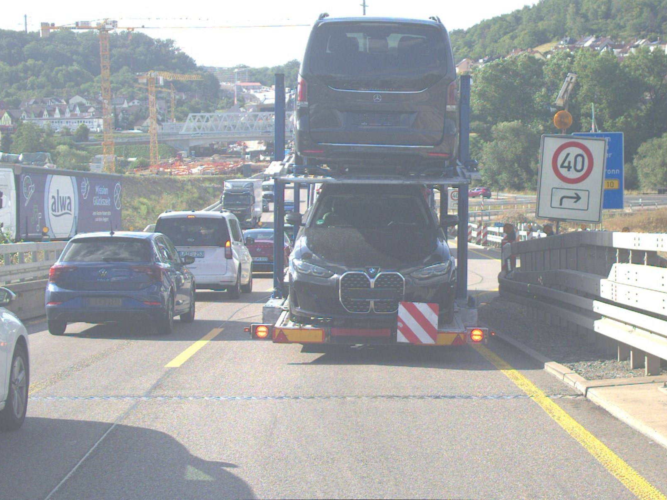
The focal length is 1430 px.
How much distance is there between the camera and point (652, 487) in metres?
8.21

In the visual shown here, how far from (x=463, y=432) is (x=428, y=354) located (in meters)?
6.36

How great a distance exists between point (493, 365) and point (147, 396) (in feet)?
14.4

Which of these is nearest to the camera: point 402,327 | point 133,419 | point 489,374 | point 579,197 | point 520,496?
point 520,496

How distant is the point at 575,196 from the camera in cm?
2703

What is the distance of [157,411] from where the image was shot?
452 inches

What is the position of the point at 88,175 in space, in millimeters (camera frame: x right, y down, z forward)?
(-11293, -3416, 65998)

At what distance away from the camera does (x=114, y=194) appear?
6948 cm

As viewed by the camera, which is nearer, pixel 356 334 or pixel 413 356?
pixel 356 334

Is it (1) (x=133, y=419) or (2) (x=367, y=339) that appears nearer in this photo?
(1) (x=133, y=419)

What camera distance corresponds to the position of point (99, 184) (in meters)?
67.6

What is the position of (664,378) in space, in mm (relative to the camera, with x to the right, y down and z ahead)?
(2974, 1146, 12793)

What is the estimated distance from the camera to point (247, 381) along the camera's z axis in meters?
13.7

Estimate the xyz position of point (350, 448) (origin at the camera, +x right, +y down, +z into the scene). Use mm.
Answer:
(116, 1323, 9564)

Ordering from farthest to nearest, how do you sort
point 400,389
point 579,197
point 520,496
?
point 579,197
point 400,389
point 520,496

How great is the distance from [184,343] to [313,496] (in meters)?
10.4

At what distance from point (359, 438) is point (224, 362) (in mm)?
5756

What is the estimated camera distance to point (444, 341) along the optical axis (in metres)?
14.7

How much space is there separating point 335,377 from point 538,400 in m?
2.72

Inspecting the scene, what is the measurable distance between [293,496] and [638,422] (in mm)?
3614

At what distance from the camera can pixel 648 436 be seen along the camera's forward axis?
1008cm

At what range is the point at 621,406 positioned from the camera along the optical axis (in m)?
11.3

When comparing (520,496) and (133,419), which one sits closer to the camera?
(520,496)
